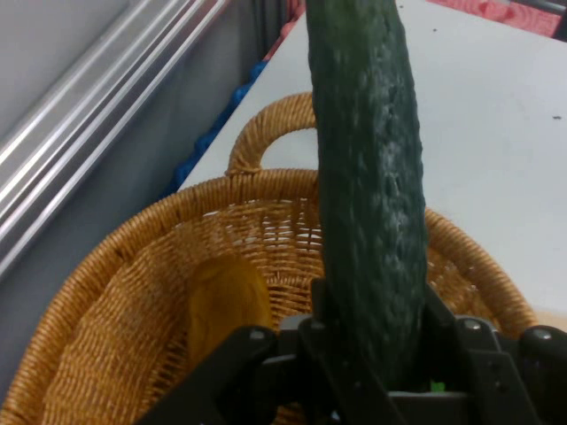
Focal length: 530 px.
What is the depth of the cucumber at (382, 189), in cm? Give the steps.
Physical size: about 2.7 cm
Opposite edges: (320, 194), (422, 187)
Size in the image = sqrt((422 - 320)^2 + (194 - 187)^2) = 102 px
Distance from the camera = focal length * physical size / size in the image = 530 * 2.7 / 102 = 14.0 cm
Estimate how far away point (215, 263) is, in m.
0.306
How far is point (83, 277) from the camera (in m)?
0.288
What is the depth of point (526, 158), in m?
0.427
